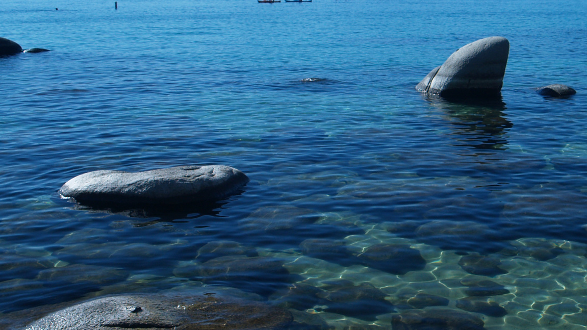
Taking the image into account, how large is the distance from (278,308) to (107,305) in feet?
6.46

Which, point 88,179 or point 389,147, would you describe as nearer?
point 88,179

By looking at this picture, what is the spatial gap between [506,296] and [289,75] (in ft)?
68.6

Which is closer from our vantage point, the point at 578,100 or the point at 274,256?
the point at 274,256

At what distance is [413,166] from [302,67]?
1761cm

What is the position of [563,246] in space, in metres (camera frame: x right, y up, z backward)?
(4.12, -1.24, -9.40)

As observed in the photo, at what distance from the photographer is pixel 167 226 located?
1068 centimetres

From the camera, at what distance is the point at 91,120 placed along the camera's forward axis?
19160 millimetres

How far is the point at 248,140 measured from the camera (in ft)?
53.6

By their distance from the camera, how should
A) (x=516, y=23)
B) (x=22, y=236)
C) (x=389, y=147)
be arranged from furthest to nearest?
1. (x=516, y=23)
2. (x=389, y=147)
3. (x=22, y=236)

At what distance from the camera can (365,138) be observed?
53.4ft

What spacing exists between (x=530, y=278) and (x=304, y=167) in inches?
252

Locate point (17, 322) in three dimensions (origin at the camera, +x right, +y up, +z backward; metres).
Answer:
(-3.15, -1.81, -7.52)

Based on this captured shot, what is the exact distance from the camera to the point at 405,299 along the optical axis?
804 cm

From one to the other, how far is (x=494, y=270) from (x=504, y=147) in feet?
23.6

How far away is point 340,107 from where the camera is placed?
67.4ft

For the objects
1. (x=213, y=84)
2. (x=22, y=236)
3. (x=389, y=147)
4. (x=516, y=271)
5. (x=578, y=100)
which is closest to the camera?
(x=516, y=271)

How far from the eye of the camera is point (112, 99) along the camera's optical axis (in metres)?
22.5

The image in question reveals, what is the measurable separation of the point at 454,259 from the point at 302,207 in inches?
127

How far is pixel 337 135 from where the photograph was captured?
54.6 ft

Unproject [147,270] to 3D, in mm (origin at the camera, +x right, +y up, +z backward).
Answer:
(-2041, -1482, -9062)

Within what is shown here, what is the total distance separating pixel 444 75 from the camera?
21988mm
